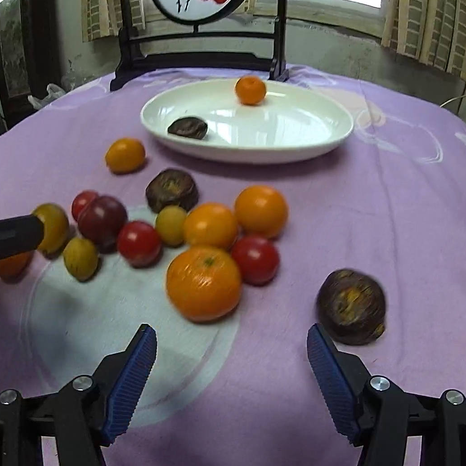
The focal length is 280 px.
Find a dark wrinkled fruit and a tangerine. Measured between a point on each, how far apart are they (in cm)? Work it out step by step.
Dark wrinkled fruit: pixel (349, 301), depth ≈ 14.3 cm
Tangerine: pixel (202, 276), depth ≈ 14.5 cm
Offset in the image plane ≈ 8.2 cm
Depth offset = 14.5 − 14.3 = 0.2 cm
Distance = √(offset in the image plane² + depth offset²) = √(8.2² + 0.2²) = 8.2 cm
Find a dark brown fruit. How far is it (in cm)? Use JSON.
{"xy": [194, 128], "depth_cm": 26.2}
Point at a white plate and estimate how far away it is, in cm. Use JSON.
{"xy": [297, 124], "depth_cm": 32.2}
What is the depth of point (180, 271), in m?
0.15
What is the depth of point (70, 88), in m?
1.18
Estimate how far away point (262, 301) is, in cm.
16.9
